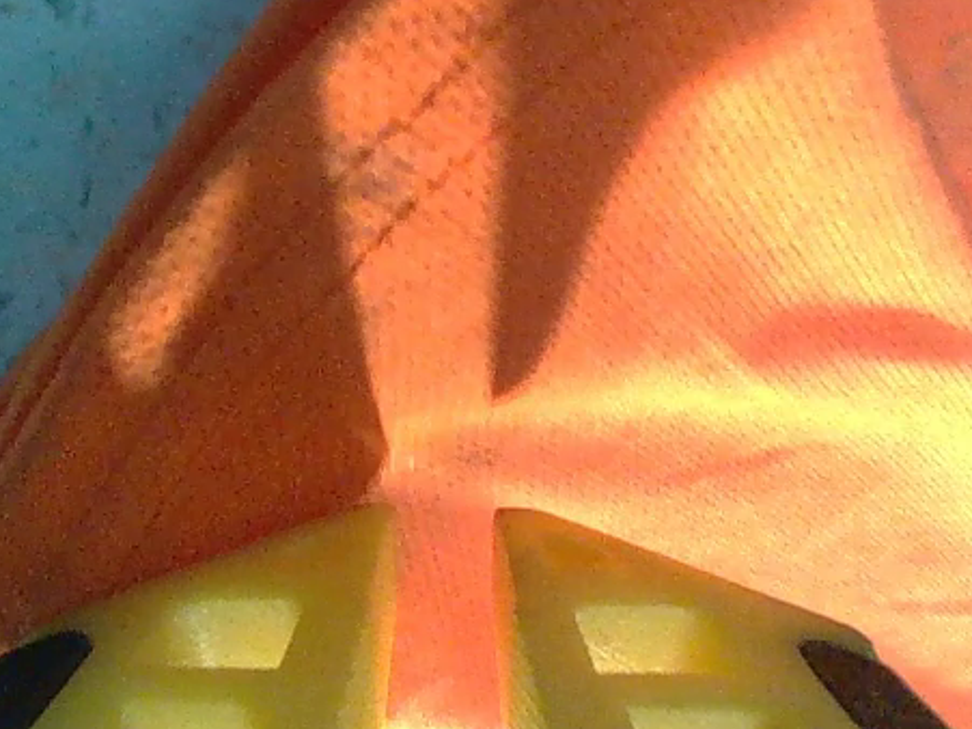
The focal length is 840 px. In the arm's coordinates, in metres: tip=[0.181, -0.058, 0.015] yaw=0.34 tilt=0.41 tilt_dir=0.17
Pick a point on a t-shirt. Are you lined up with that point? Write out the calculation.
T-shirt: at (669, 268)
Spot straight below the gripper: (422, 512)
Error right in the picture ≈ 0.027 m
Error up in the picture ≈ 0.029 m
Picture right, in the arm's axes = (cos(yaw), sin(yaw)) = (cos(0.34), sin(0.34)) = (0.943, 0.333)
Picture up, in the arm's axes = (-sin(yaw), cos(yaw)) = (-0.333, 0.943)
Move = error right × picture right + error up × picture up = 0.027 × (0.943, 0.333) + 0.029 × (-0.333, 0.943) = (0.016, 0.036) m
Goal = tip + move = (0.181, -0.058) + (0.016, 0.036) = (0.197, -0.022) m
Length of the move = √(0.016² + 0.036²) = 0.039 m
Lined up (within 0.02 m)? 0.039 ≥ 0.02, so no
